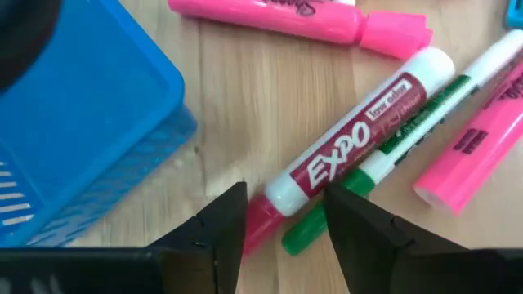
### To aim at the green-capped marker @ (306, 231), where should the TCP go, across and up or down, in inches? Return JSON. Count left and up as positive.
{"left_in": -0.3, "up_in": -0.6}

